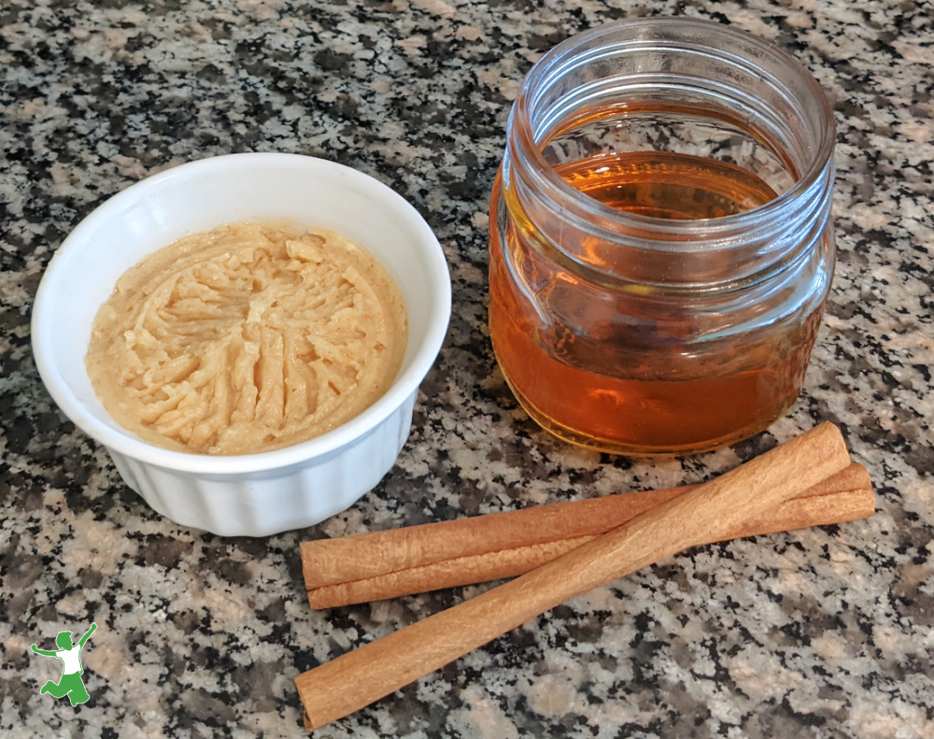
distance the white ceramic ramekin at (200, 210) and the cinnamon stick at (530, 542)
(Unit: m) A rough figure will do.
approximately 0.11 meters
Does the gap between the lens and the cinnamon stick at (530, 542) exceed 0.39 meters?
no
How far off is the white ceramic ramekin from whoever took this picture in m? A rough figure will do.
approximately 0.34 meters
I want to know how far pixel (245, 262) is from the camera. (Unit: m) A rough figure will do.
approximately 0.33 meters
